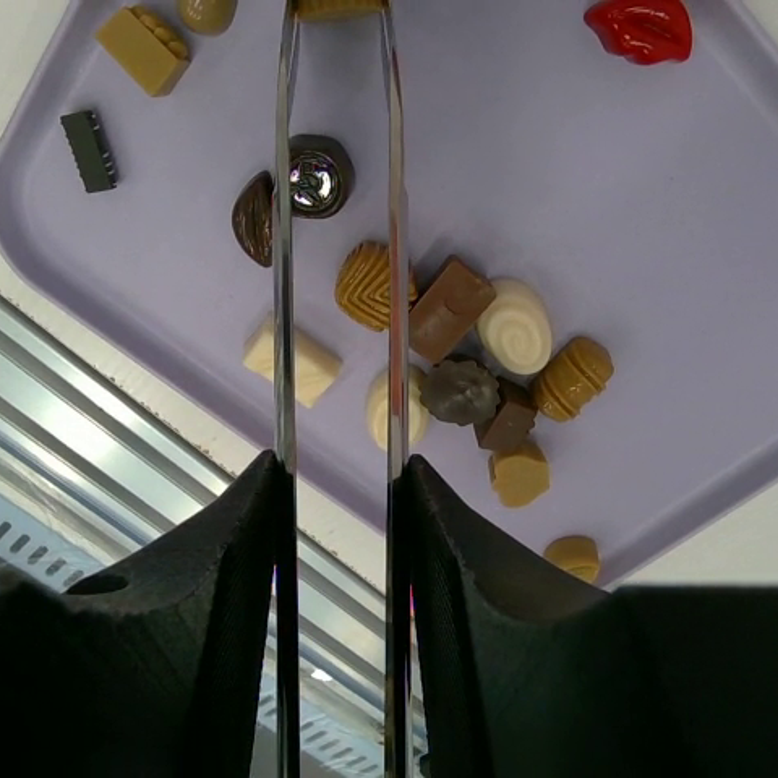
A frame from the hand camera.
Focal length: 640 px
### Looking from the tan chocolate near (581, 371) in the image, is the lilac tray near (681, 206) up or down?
Up.

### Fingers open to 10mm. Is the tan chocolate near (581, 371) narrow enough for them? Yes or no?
No.

